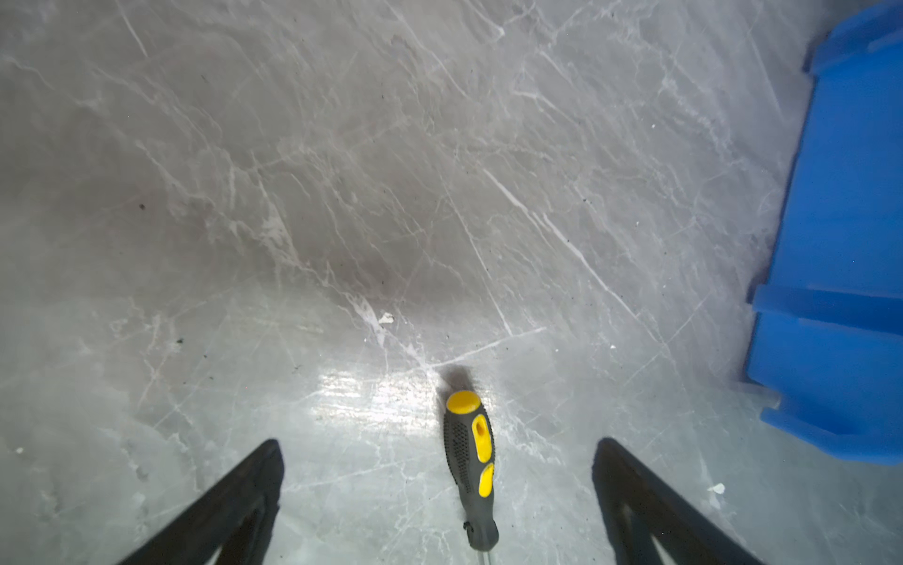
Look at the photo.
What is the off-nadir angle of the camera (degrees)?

about 12 degrees

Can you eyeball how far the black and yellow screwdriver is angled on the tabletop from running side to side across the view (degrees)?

about 84 degrees

